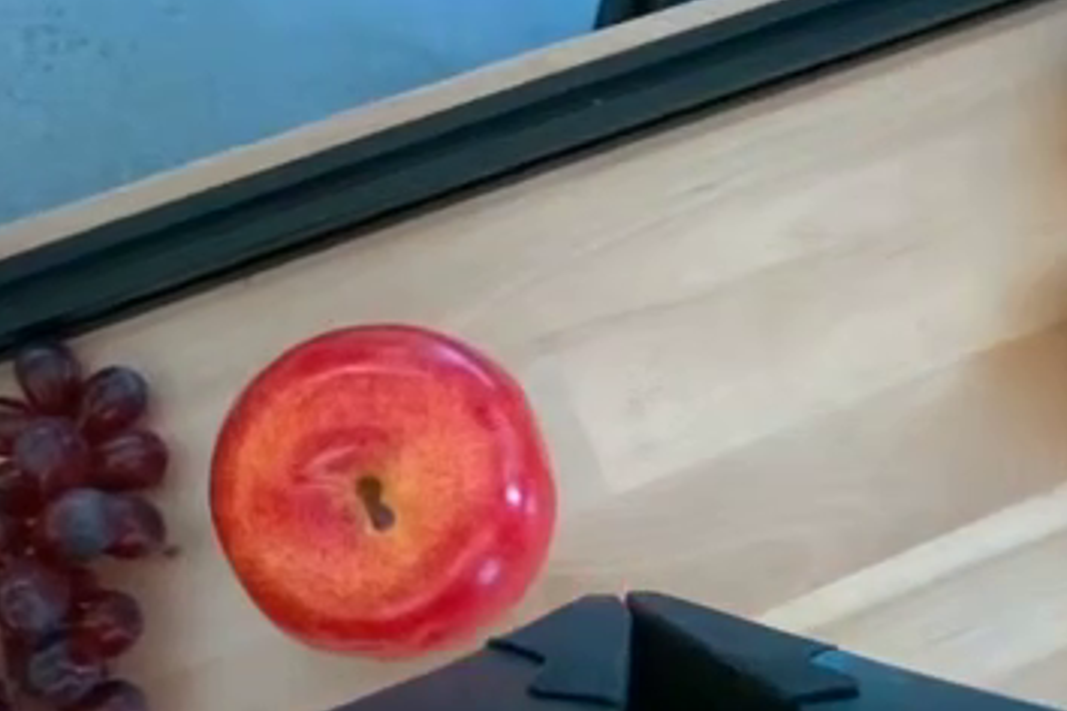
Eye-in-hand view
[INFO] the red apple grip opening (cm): 7.7
